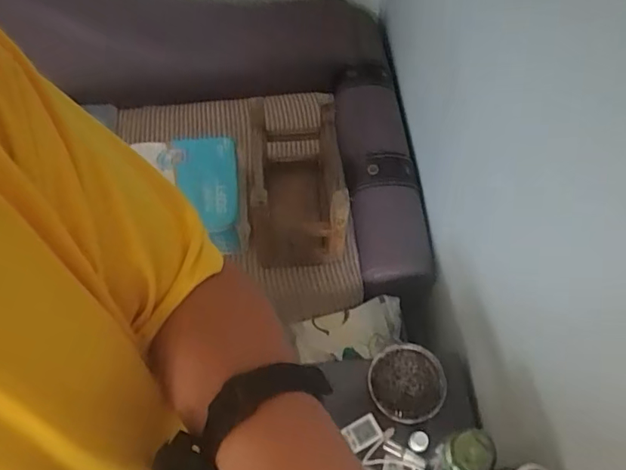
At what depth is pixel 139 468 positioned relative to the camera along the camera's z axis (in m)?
0.30

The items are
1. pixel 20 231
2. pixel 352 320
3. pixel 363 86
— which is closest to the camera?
pixel 20 231

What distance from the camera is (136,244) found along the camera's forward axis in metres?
0.31

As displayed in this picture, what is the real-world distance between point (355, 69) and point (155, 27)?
2.204 ft

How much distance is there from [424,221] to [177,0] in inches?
40.16

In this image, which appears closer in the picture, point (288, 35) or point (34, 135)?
point (34, 135)

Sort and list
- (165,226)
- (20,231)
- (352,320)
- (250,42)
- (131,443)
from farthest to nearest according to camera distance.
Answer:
(250,42)
(352,320)
(165,226)
(131,443)
(20,231)

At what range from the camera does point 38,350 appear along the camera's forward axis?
23.8cm

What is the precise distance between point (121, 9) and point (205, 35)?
0.29 m

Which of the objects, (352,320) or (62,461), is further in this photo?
(352,320)

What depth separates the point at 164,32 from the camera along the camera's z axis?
5.308 ft

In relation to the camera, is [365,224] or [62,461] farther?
[365,224]

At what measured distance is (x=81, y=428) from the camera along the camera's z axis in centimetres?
26.0

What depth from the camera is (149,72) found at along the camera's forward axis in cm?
169.5

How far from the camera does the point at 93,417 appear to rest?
0.882 feet

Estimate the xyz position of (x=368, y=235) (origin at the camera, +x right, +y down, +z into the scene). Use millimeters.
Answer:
(134, 1, 1226)

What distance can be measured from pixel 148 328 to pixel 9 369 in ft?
0.39

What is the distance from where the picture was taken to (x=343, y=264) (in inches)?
46.36

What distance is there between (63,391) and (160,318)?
0.10m

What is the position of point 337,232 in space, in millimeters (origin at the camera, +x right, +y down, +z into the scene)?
(51, -5, 1046)

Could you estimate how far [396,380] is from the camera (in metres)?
1.01

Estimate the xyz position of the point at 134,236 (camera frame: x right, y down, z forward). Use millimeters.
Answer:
(-107, 1, 306)

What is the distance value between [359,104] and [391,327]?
0.64m
